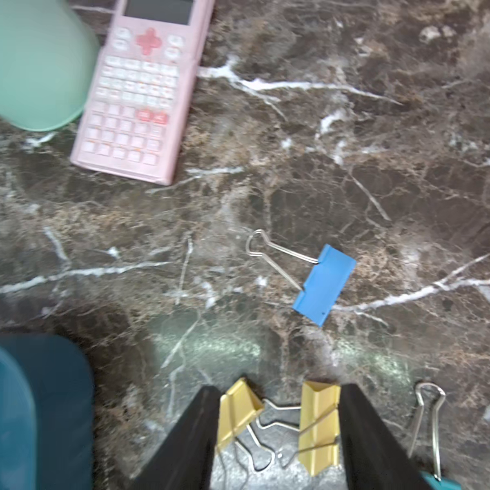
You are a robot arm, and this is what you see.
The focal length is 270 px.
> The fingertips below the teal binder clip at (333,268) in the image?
Yes
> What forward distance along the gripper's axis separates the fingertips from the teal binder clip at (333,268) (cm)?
Around 10.9 cm
